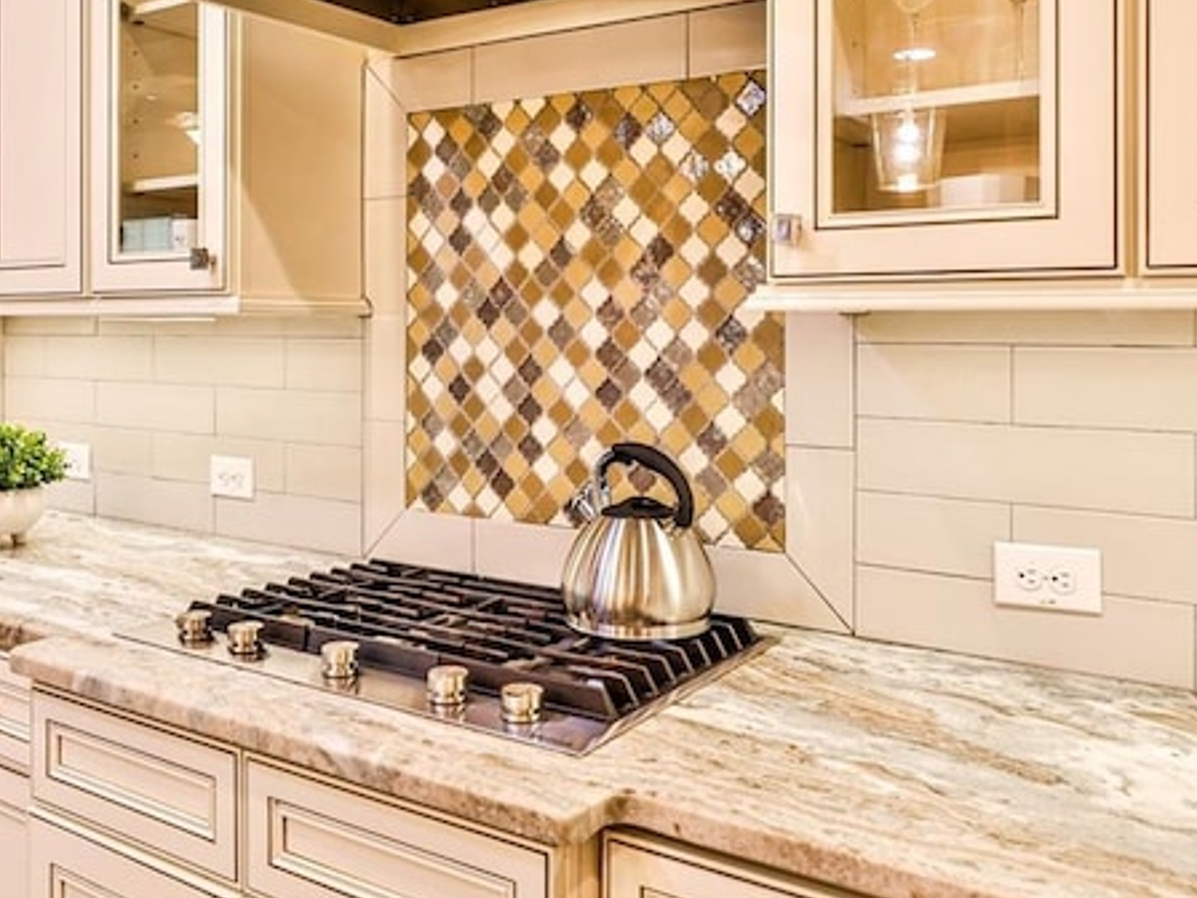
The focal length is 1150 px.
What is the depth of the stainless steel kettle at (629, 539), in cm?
152.9
